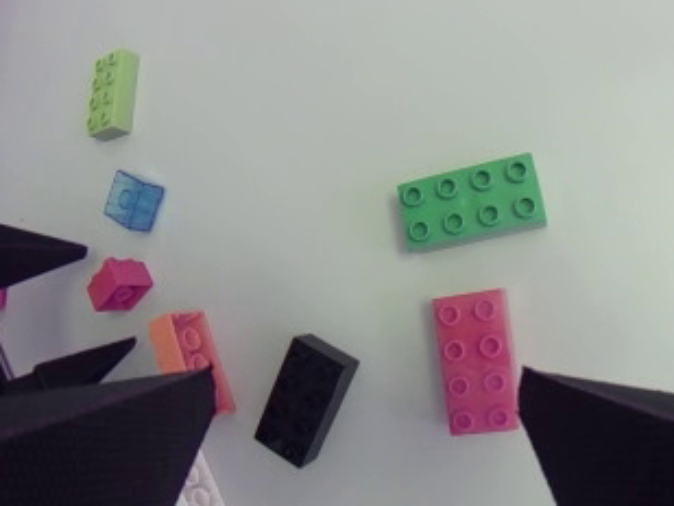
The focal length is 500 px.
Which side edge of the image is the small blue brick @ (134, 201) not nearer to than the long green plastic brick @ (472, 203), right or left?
right
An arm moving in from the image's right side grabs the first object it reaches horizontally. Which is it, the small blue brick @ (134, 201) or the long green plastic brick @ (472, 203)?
the long green plastic brick
